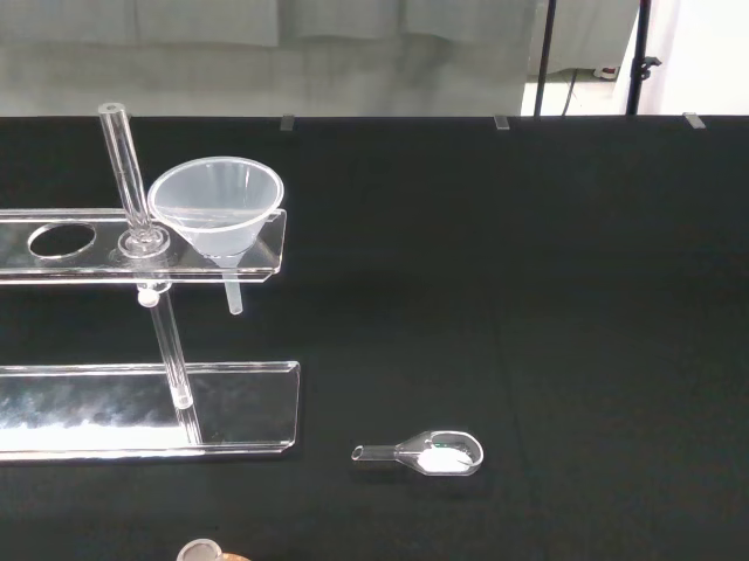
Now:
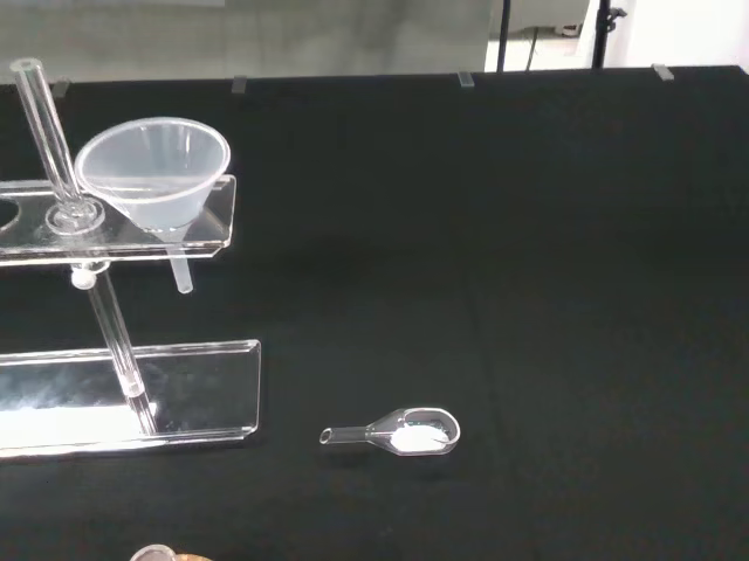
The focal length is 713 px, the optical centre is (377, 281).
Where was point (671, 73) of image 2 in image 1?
[702, 121]
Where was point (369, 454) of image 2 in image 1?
[396, 471]
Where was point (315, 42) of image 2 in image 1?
[359, 83]
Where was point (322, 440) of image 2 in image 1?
[354, 456]
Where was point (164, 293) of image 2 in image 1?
[212, 314]
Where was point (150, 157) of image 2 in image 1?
[212, 191]
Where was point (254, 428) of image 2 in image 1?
[291, 442]
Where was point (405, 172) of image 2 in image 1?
[440, 208]
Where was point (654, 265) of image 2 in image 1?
[677, 306]
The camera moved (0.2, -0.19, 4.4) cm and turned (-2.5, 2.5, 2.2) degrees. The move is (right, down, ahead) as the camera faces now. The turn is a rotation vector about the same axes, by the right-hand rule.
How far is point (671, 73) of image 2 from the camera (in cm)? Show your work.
In image 1: (702, 121)
Lens distortion: small
With the camera's turn undone = (702, 121) rotated by (2.5, -2.5, -2.2) degrees = (662, 80)
Disparity in x = 662 - 671 = -9 px, too small to triangulate
Estimated depth ≈ 102.4 cm
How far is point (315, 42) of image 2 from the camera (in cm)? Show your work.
In image 1: (359, 83)
Lens distortion: small
With the camera's turn undone = (359, 83) rotated by (2.5, -2.5, -2.2) degrees = (319, 50)
Disparity in y = 50 - 42 = 8 px, too small to triangulate
Estimated depth ≈ 122.0 cm
